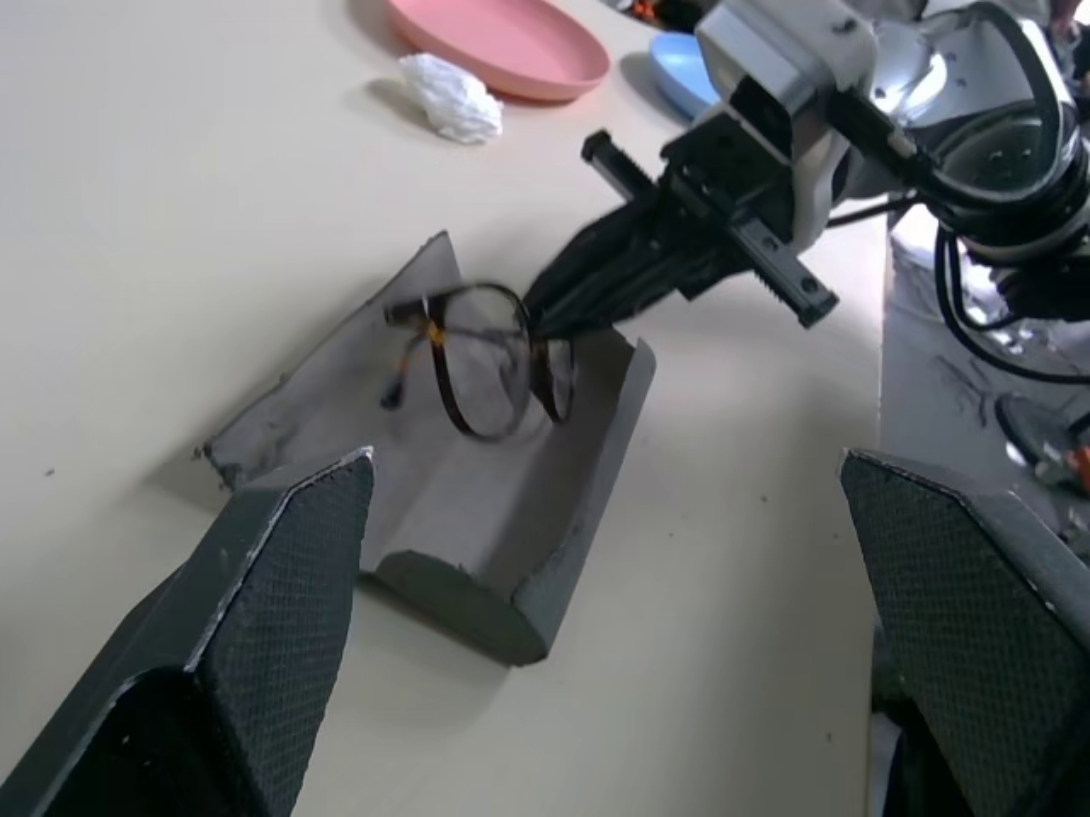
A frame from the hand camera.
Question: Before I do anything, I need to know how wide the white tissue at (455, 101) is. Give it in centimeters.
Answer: 3.7 centimeters, roughly.

